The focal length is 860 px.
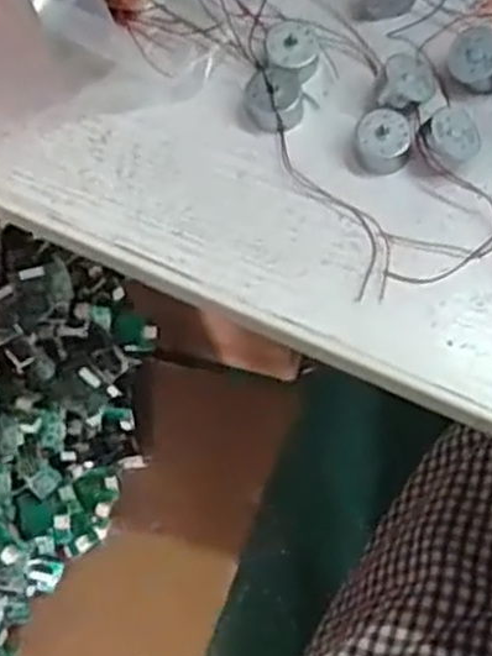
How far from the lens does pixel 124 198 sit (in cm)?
37.8

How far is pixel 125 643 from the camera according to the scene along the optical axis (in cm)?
50.3

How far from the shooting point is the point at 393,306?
0.347 m

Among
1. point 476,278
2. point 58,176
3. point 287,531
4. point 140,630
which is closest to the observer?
point 476,278

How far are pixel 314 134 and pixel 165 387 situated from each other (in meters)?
0.230

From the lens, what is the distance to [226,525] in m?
0.510

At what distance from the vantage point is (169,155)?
383 millimetres

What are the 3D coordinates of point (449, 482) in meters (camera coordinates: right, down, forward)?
(0.127, 0.097, 0.527)

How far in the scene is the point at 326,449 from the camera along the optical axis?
3.396 ft

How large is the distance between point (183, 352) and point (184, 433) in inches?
2.01

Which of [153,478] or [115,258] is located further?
[153,478]

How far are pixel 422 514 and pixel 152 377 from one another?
0.192m

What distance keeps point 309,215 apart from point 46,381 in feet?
0.635

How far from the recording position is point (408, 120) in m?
0.359

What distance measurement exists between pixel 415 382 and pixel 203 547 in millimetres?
225

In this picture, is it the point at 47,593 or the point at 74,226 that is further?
the point at 47,593

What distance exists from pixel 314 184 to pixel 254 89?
48 millimetres

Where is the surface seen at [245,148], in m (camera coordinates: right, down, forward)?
(0.001, -0.077, 0.377)

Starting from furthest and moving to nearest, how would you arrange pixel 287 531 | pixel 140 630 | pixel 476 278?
pixel 287 531, pixel 140 630, pixel 476 278

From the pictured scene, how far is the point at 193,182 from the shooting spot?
14.82 inches

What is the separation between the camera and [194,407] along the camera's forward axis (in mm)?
544

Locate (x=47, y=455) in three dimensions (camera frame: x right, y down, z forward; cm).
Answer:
(-10.5, 6.9, 47.5)
